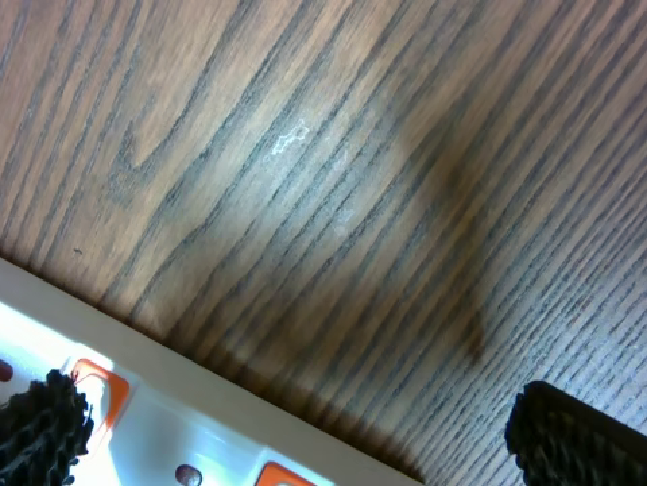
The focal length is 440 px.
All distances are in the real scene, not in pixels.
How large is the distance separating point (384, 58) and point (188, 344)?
0.094 m

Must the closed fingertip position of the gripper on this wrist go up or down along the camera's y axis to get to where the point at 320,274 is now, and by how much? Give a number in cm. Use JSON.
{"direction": "up", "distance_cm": 2.6}

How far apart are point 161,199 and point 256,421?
65 millimetres

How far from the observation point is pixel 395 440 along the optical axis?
123 millimetres

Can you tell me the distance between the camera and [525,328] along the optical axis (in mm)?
112

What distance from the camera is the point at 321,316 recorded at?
0.390 ft

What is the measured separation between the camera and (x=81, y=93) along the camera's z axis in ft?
0.382

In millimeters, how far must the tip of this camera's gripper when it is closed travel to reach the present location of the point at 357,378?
29

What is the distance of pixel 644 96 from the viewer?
3.88 inches

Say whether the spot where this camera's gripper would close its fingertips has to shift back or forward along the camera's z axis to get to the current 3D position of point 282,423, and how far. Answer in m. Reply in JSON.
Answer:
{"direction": "forward", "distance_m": 0.023}

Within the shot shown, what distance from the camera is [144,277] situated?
124mm

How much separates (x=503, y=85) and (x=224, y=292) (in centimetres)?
8.8

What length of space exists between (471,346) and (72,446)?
9.4 centimetres

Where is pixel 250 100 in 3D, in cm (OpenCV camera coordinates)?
(-1.9, -3.6, 11.1)

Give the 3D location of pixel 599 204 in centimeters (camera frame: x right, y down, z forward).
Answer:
(6.5, -0.9, 10.4)

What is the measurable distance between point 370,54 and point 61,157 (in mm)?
89

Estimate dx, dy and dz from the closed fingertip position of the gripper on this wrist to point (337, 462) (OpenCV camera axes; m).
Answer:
(0.007, 0.022, 0.019)

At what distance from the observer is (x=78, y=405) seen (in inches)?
3.47

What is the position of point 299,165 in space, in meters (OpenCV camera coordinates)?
(-0.006, -0.020, 0.112)

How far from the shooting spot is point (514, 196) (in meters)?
0.106

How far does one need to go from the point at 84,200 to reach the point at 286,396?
0.080m

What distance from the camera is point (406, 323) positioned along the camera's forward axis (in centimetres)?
11.6
